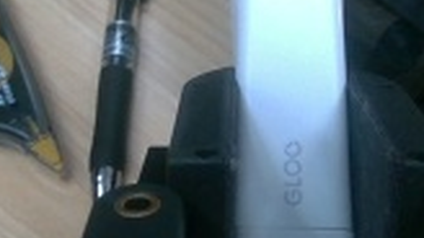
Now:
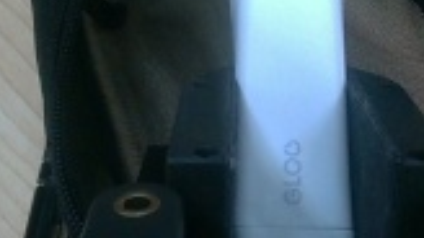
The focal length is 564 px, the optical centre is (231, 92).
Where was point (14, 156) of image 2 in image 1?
out of view
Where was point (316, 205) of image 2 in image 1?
moved
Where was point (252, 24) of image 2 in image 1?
moved
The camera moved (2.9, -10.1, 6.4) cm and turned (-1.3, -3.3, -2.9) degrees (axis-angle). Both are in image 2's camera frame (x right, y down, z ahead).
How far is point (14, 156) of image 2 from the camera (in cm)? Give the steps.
Same point in image 1: out of view, so can't triangulate
Estimated depth ≈ 18.2 cm
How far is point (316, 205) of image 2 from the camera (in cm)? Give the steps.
Same point in image 1: it moved, so can't triangulate
Estimated depth ≈ 9.5 cm
